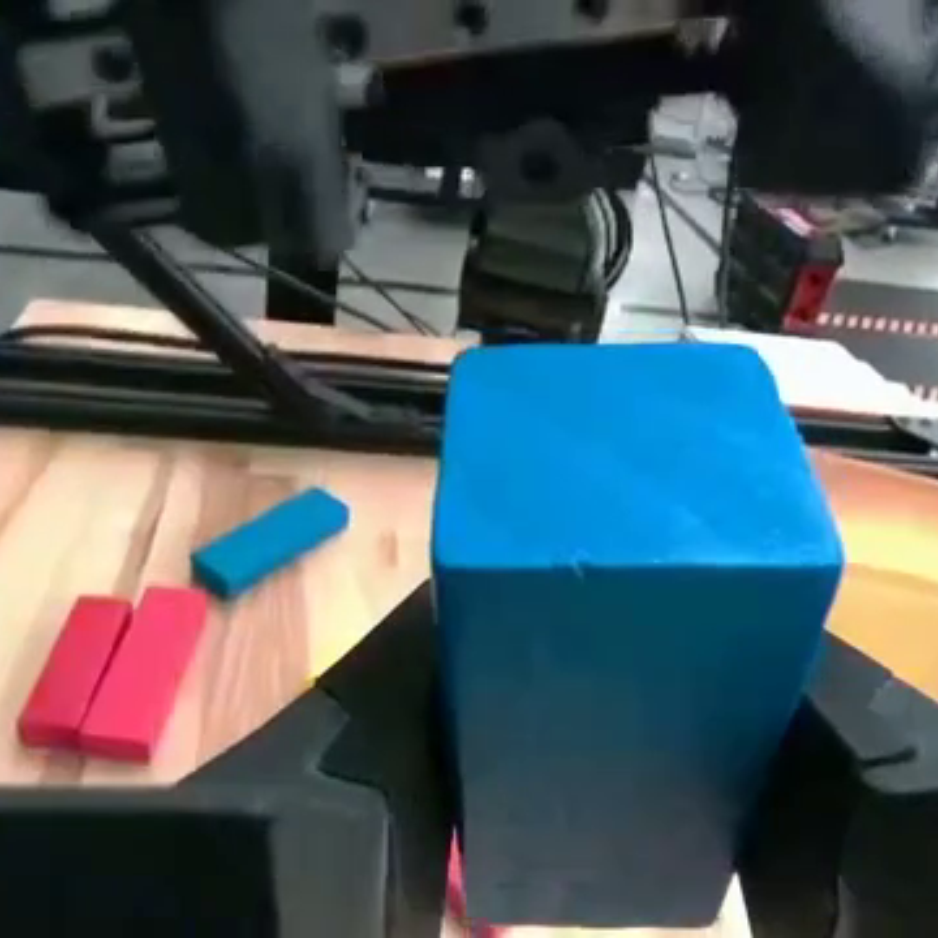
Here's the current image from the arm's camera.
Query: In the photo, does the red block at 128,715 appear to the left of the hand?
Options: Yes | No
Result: Yes
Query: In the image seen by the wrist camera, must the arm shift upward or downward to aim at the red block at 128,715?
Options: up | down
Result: down
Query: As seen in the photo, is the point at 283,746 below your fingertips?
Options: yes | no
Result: yes
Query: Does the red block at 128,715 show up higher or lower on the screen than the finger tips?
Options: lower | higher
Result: lower
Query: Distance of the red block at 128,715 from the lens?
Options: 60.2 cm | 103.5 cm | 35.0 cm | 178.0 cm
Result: 35.0 cm
